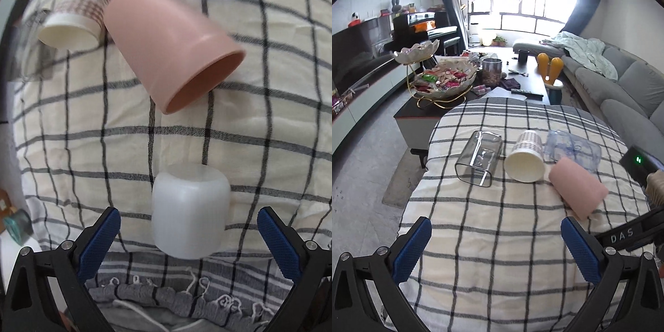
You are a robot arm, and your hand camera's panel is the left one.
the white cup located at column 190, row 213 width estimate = 0.061 meters
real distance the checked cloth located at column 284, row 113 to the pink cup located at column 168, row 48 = 0.121 meters
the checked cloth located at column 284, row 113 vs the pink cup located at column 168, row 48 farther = The checked cloth
